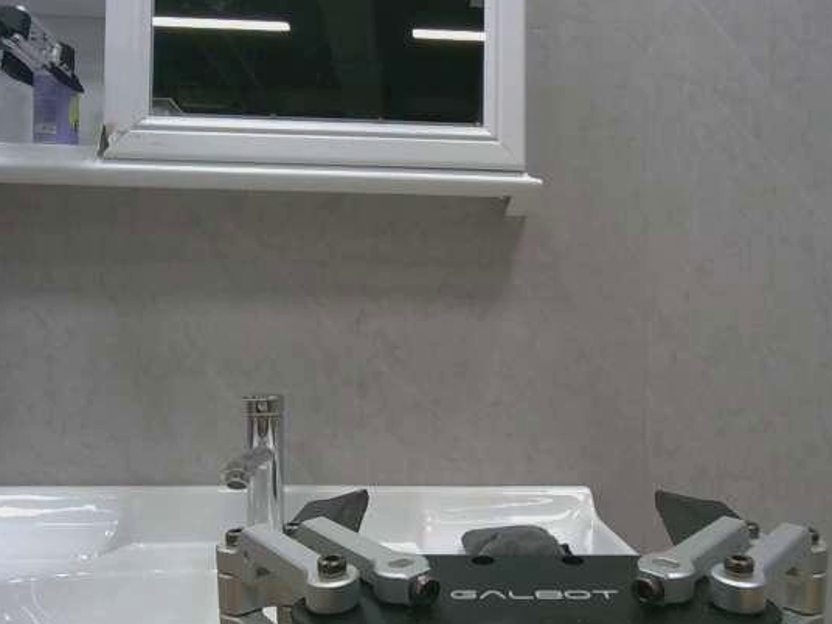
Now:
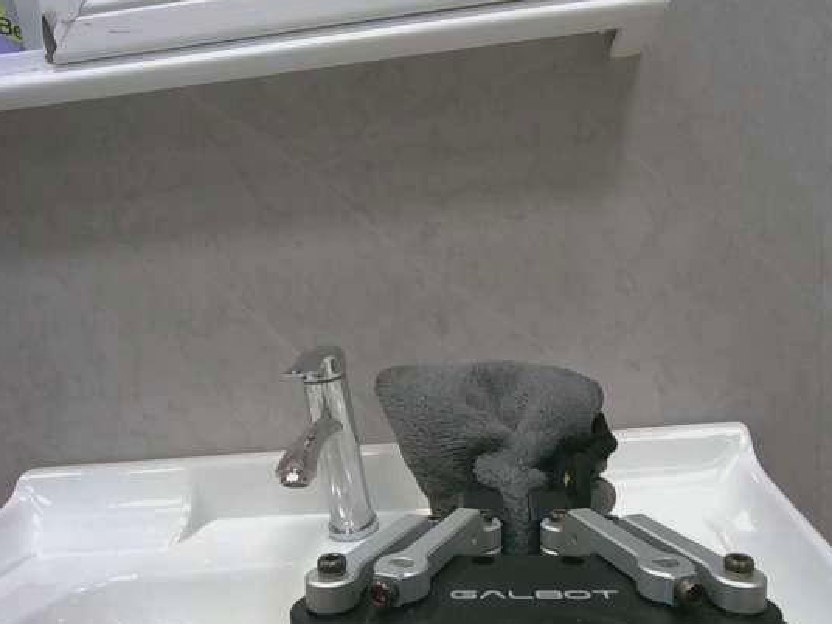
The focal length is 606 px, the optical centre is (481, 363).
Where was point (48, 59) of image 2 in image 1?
[99, 153]
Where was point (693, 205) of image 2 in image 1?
[557, 321]
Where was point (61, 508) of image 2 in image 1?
out of view
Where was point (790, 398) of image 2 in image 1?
[623, 471]
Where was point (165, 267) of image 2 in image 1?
[137, 320]
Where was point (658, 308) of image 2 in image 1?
[529, 393]
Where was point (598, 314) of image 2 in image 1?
[484, 394]
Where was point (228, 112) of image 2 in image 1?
[218, 211]
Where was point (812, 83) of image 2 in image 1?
[638, 250]
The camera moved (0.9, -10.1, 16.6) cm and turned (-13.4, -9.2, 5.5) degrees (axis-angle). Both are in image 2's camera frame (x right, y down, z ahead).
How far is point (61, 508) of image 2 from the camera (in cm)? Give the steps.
Same point in image 1: out of view, so can't triangulate
Depth by eye ≈ 65.4 cm
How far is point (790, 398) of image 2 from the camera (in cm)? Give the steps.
Same point in image 1: (623, 471)
Lens distortion: small
Without the rotation = (623, 471) rotated by (13.4, 9.2, -5.5) degrees = (732, 310)
Disparity in y = 310 − 398 = -88 px
Pixels from centre = 310 − 363 = -53 px
Depth = (focal length × move down − pixels from centre × move ahead) / disparity = (606 × (-10.1) − (-53) × 16.6) / (-88) = (-6120.6 − (-879.8)) / (-88) = -5240.8 / (-88) = 59.6 cm
